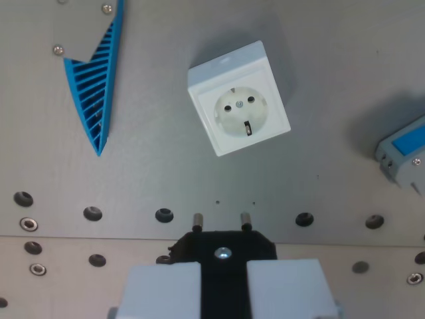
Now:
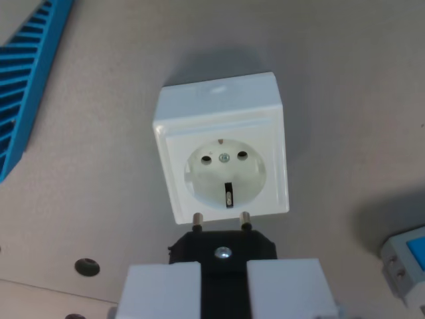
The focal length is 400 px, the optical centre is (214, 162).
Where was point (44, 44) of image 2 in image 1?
[111, 55]
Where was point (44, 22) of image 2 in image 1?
[109, 42]
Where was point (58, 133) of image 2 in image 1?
[127, 118]
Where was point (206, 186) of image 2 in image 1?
[231, 126]
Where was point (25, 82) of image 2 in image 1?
[104, 83]
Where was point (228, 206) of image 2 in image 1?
[248, 134]
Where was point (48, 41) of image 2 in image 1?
[113, 53]
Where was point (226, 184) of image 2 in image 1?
[244, 122]
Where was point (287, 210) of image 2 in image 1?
[289, 129]
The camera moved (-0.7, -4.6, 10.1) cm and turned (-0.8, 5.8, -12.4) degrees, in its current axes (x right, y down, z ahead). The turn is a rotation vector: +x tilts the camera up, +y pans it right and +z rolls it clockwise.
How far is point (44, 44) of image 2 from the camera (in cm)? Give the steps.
Same point in image 1: (111, 55)
Lens distortion: small
With the camera's turn undone = (111, 55) rotated by (0.8, -5.8, 12.4) degrees = (94, 21)
Disparity in x = 94 − 44 = 50 px
Pixels from centre = 94 − 214 = -120 px
Depth = (focal length × move right − pixels from centre × move ahead) ÷ disparity = (400 × (-0.7) − (-120) × 10.1) ÷ 50 = (-280 − (-1212)) ÷ 50 = 932 ÷ 50 = 18.6 cm
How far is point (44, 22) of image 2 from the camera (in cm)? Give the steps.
Same point in image 1: (109, 42)
Lens distortion: small
With the camera's turn undone = (109, 42) rotated by (0.8, -5.8, 12.4) degrees = (94, 7)
Disparity in x = 94 − 44 = 50 px
Pixels from centre = 94 − 214 = -120 px
Depth = (focal length × move right − pixels from centre × move ahead) ÷ disparity = (400 × (-0.7) − (-120) × 10.1) ÷ 50 = (-280 − (-1212)) ÷ 50 = 932 ÷ 50 = 18.6 cm
